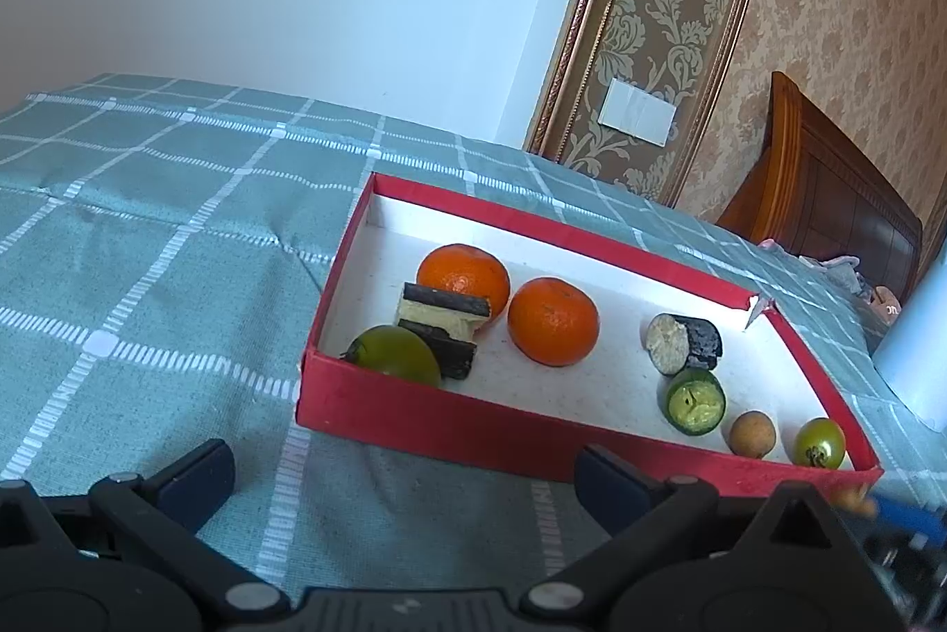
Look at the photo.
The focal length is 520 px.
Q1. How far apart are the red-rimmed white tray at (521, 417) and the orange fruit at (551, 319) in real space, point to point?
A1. 3.1 in

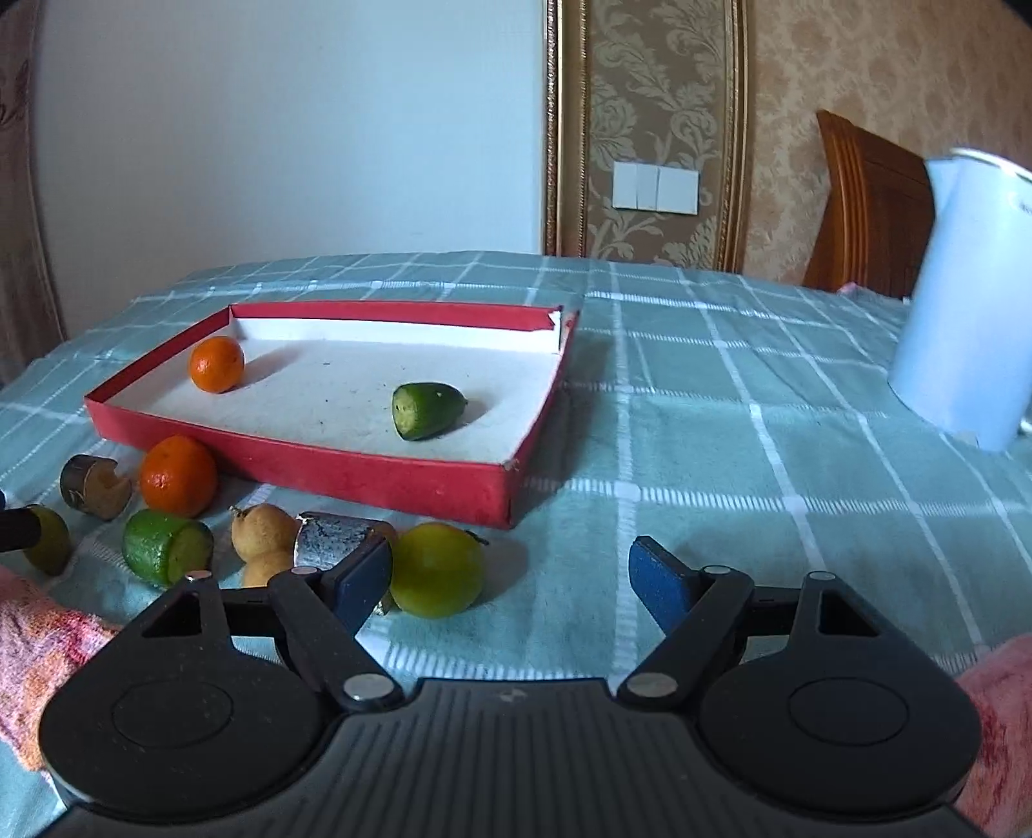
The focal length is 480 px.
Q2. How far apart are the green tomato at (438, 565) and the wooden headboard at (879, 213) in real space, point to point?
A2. 46.6 in

